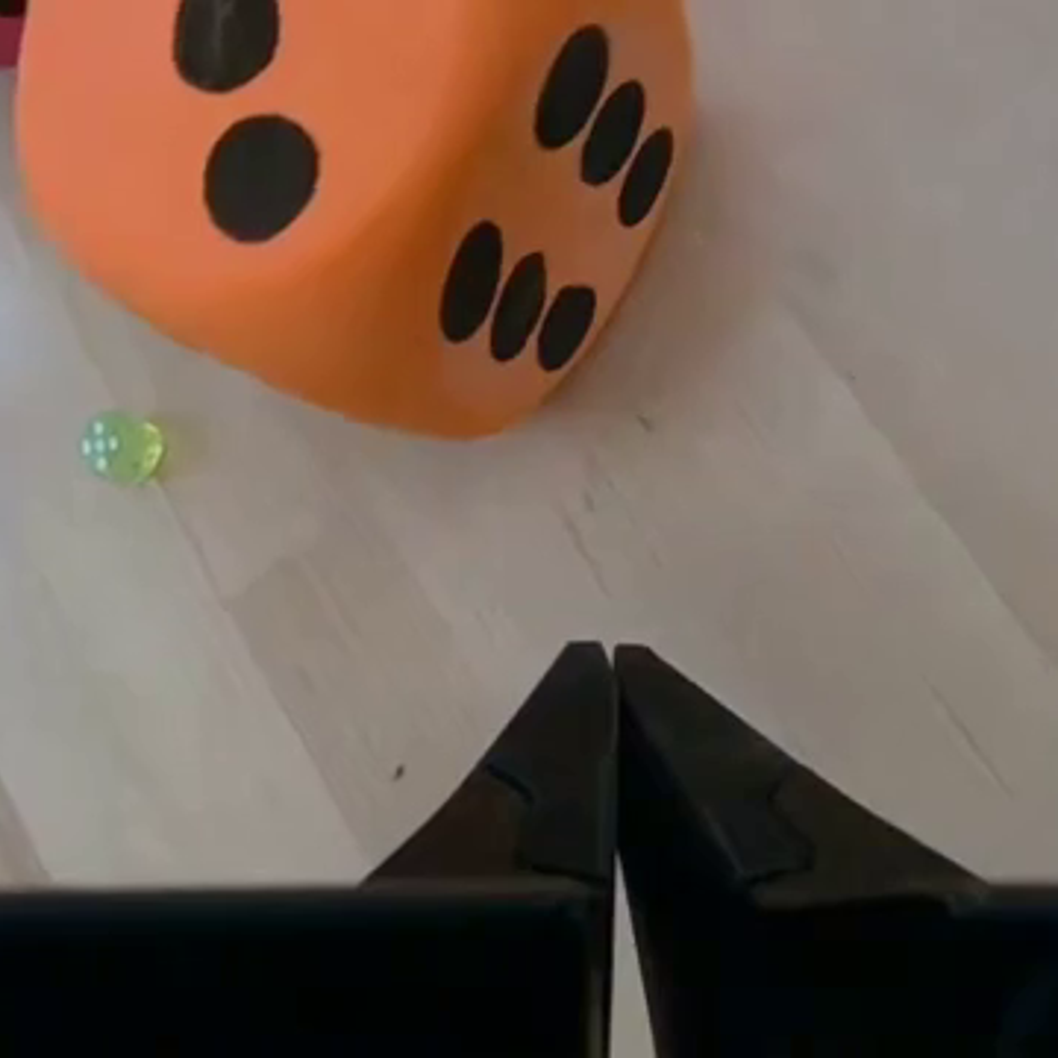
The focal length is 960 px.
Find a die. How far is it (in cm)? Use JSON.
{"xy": [351, 180], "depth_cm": 11.2}
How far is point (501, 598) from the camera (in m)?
0.197
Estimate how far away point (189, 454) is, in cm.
22.8
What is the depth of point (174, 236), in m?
0.121
